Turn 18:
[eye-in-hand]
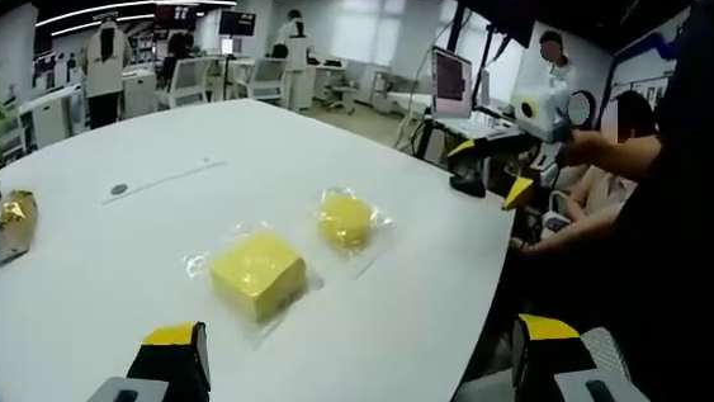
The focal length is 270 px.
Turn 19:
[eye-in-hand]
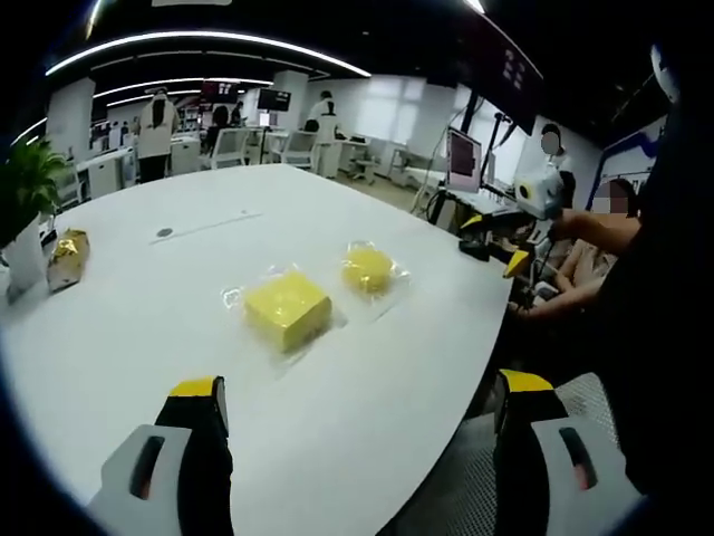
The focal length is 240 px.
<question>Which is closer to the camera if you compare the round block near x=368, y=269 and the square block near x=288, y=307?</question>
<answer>the square block</answer>
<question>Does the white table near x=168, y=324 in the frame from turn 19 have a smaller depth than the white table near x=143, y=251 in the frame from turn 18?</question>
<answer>yes</answer>
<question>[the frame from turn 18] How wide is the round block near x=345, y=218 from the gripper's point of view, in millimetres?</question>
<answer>approximately 75 mm</answer>
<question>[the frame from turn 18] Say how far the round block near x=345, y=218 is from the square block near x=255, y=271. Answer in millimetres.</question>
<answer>approximately 159 mm</answer>
